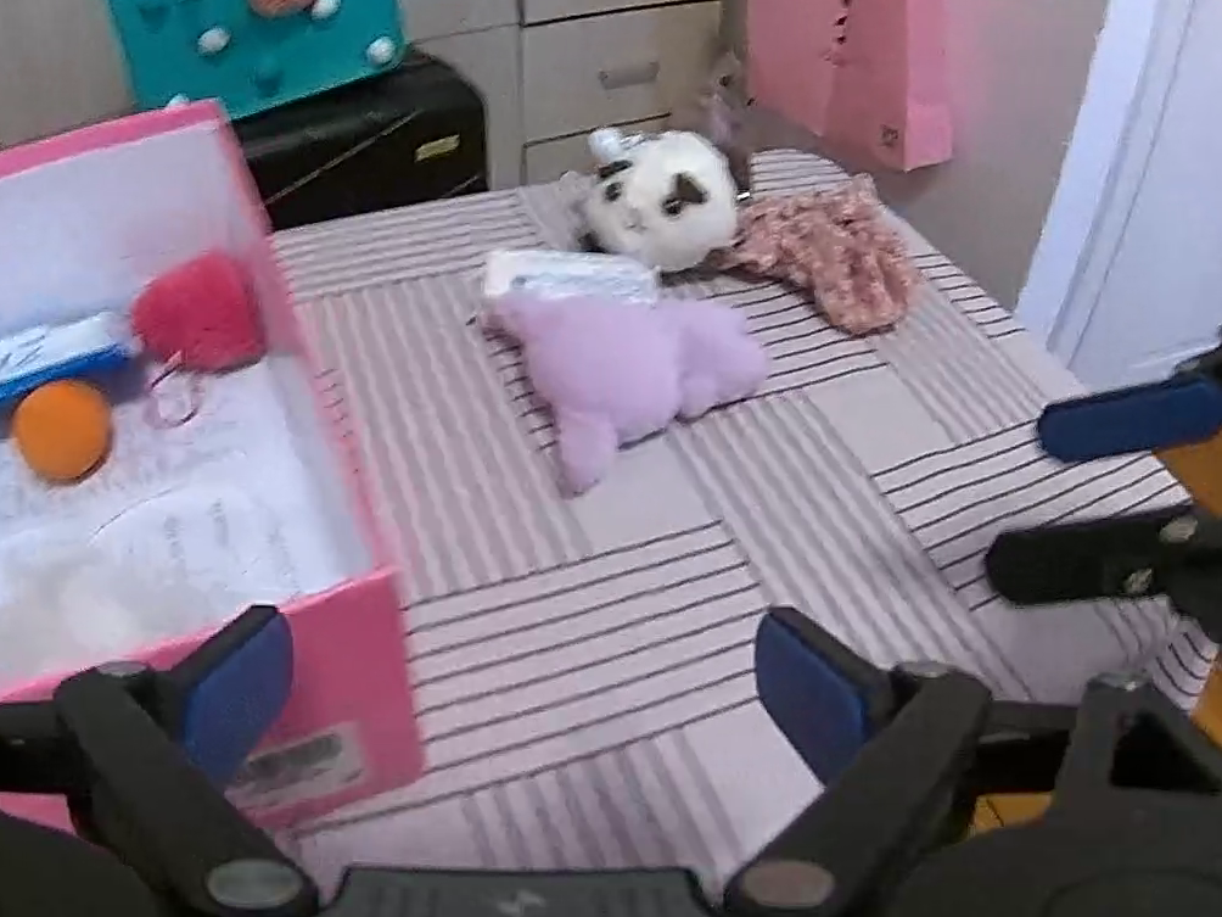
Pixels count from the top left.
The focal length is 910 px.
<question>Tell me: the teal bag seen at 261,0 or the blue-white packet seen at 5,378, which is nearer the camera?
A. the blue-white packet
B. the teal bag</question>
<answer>A. the blue-white packet</answer>
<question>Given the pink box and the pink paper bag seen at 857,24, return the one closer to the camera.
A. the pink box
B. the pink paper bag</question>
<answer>A. the pink box</answer>
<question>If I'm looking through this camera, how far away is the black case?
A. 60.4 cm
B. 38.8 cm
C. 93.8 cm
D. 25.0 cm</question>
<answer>C. 93.8 cm</answer>
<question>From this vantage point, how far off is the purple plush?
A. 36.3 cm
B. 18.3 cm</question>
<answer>A. 36.3 cm</answer>
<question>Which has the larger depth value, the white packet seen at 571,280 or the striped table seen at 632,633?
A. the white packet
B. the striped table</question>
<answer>A. the white packet</answer>
